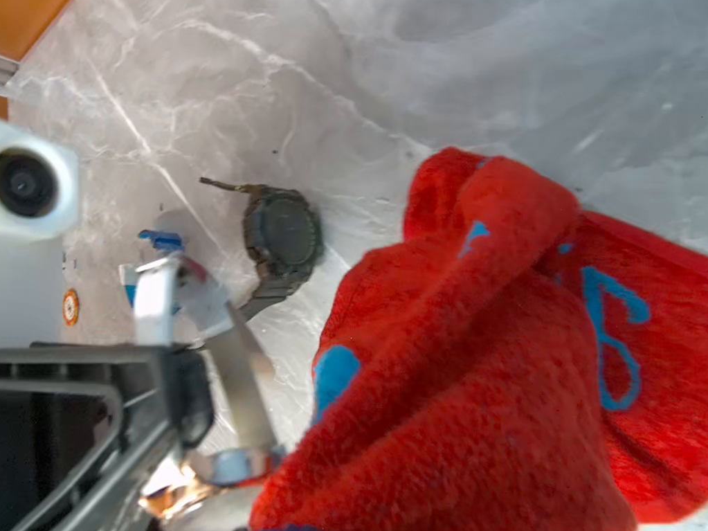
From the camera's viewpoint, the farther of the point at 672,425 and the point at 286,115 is the point at 286,115.
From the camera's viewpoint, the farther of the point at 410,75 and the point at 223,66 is the point at 223,66.
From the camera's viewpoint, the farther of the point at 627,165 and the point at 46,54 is the point at 46,54.
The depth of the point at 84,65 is 516 millimeters.
